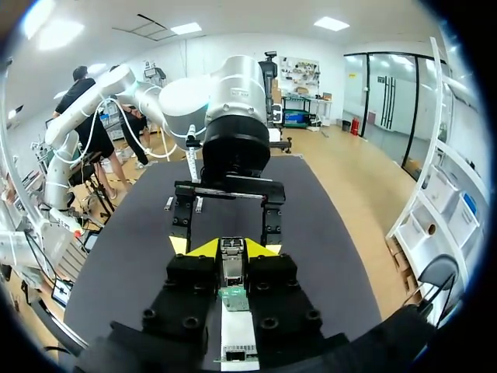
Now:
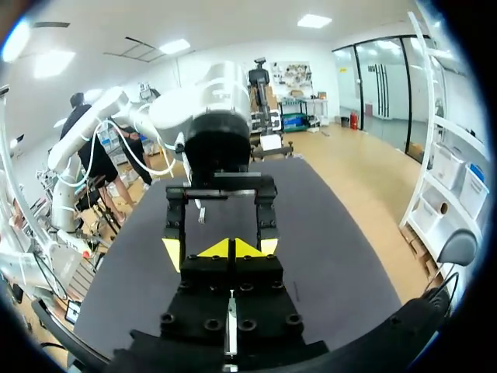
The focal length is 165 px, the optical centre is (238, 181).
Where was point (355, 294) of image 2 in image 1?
[340, 299]
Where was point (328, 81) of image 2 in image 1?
[335, 83]
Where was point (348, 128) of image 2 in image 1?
[348, 133]
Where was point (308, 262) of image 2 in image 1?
[300, 263]
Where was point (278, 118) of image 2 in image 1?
[280, 112]
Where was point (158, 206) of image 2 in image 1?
[155, 190]
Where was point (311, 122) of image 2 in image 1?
[312, 121]
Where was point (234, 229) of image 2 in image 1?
[231, 223]
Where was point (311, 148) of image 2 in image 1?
[309, 146]
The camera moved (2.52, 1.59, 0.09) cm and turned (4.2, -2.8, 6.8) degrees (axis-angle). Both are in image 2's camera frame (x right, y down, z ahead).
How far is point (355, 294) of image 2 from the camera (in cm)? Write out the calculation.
Match in image 1: (340, 299)
Lens distortion: too large to triangulate
Depth: about 17.2 cm
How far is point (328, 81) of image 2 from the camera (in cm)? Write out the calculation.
Match in image 1: (335, 83)
Lens distortion: too large to triangulate
Depth: about 322.8 cm
